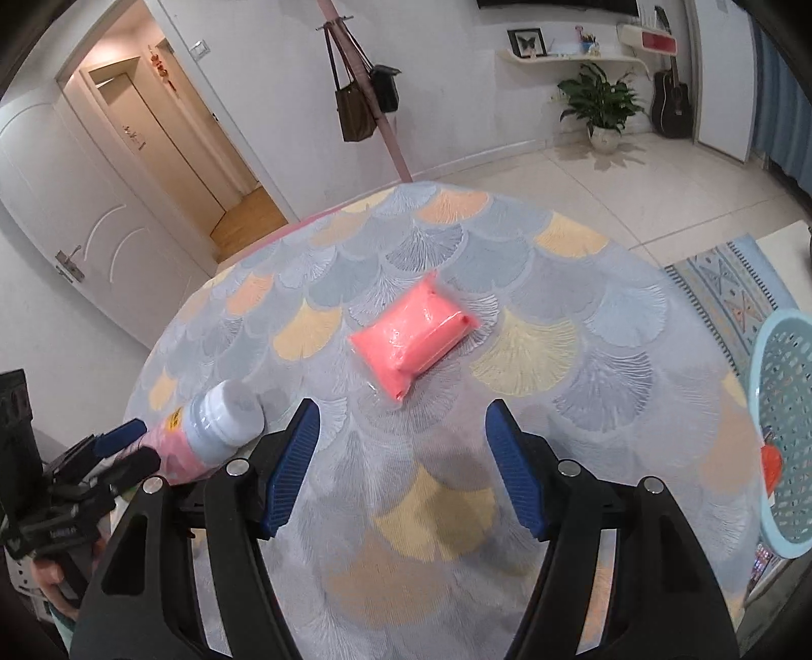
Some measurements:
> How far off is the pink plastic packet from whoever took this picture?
15.6 centimetres or so.
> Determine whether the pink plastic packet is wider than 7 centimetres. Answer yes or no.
No
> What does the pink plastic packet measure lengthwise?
I make the pink plastic packet about 5.5 centimetres.
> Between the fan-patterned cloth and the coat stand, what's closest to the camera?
That's the fan-patterned cloth.
